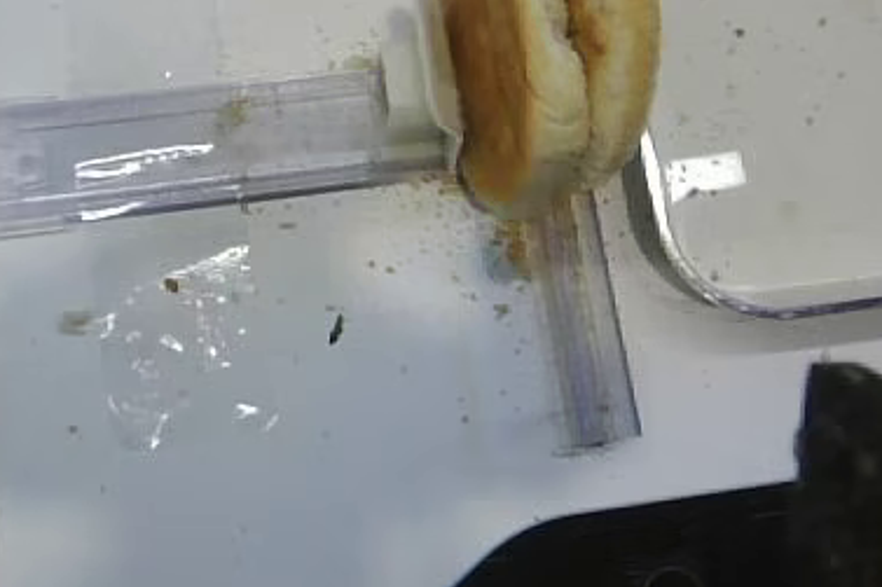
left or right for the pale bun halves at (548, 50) right
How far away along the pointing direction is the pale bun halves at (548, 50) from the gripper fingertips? ~14.9cm
